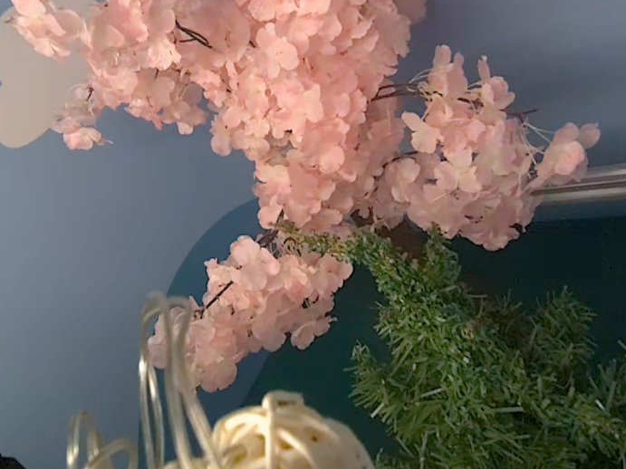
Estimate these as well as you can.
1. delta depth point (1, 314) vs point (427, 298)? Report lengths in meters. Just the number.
0.469
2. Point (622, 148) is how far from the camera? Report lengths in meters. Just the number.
0.787
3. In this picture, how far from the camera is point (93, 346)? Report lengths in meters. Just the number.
0.928
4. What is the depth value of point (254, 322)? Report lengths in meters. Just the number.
0.562
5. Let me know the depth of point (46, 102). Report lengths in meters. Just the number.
0.893
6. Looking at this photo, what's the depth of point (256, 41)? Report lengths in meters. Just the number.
0.520
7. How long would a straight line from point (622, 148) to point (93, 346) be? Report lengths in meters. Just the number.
0.769
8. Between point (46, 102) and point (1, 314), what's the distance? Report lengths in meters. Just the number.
0.308
